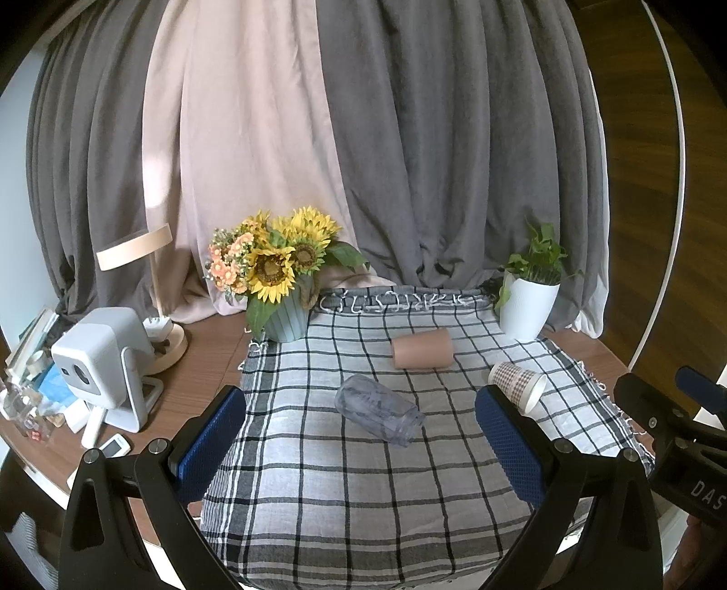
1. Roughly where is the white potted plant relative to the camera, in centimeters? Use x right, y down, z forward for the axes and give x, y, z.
(37.8, 0.1, 54.2)
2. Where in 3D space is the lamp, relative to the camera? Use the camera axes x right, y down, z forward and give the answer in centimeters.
(-46.1, 6.2, 51.8)
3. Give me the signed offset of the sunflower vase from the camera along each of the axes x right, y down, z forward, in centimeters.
(-15.8, 2.0, 56.4)
